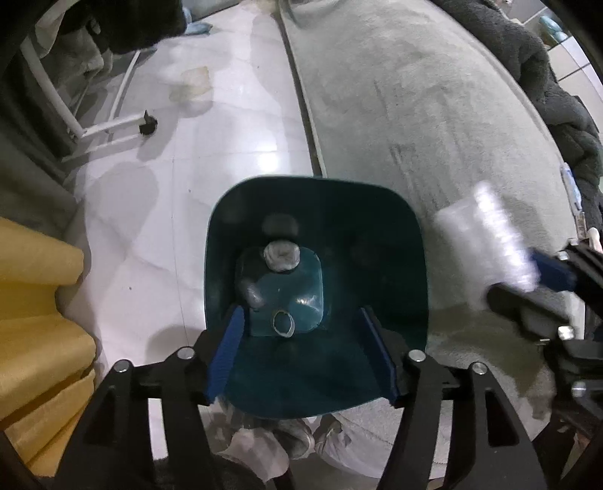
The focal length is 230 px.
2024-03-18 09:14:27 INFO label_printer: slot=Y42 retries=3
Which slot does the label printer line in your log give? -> The log line gives the slot as Y42.
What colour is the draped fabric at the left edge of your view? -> The draped fabric at the left edge is yellow.
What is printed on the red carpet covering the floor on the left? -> There's no red carpet; the floor there is pale and shiny.
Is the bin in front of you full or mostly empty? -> Mostly empty
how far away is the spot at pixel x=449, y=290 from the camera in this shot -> approximately 19.7 cm
